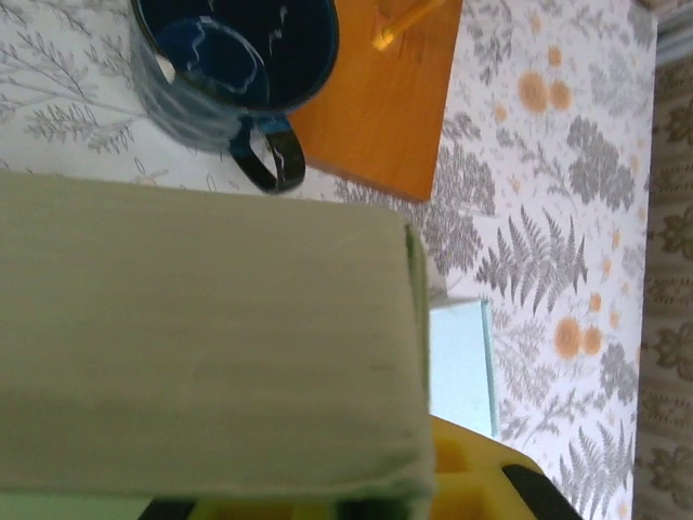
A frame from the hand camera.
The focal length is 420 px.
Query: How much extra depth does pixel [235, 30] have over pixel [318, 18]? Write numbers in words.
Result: four centimetres
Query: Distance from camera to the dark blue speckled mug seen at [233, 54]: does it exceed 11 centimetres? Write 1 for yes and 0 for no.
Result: 1
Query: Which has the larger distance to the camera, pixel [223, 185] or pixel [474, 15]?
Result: pixel [474, 15]
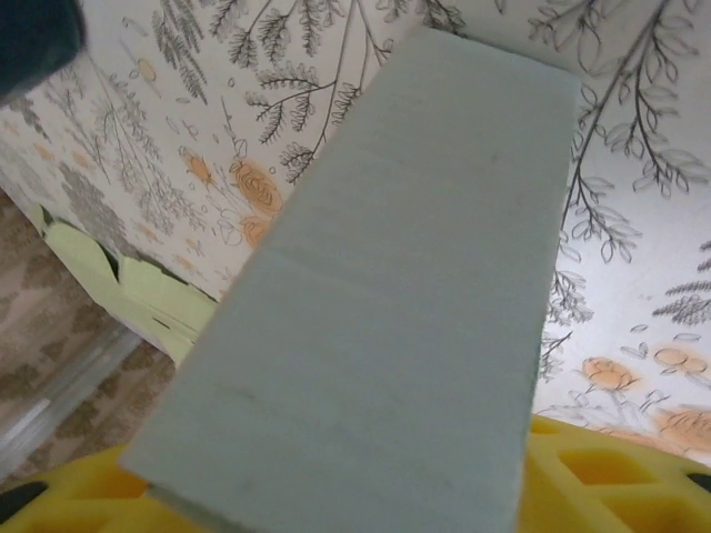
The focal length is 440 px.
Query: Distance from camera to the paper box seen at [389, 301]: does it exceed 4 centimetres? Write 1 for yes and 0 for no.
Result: 1
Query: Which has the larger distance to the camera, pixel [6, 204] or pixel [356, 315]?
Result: pixel [6, 204]
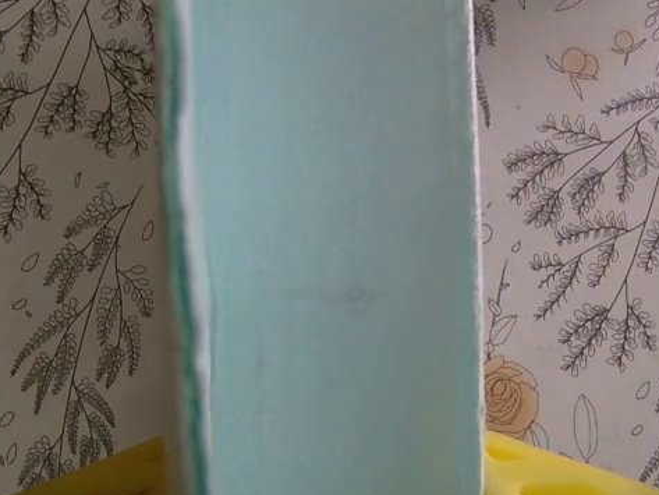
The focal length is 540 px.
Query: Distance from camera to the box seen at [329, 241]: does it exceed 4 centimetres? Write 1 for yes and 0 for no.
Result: 1
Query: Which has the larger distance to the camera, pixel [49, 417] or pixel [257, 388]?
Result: pixel [49, 417]
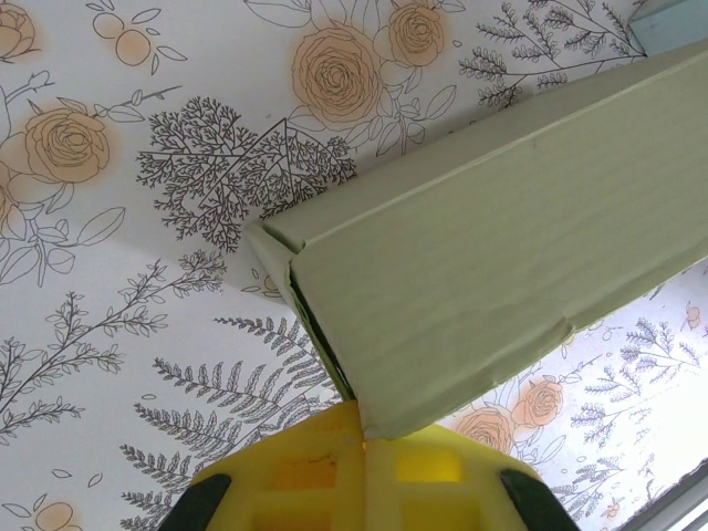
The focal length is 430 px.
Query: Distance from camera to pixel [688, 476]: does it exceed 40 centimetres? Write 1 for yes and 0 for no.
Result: 0
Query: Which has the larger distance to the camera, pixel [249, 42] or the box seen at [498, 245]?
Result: pixel [249, 42]
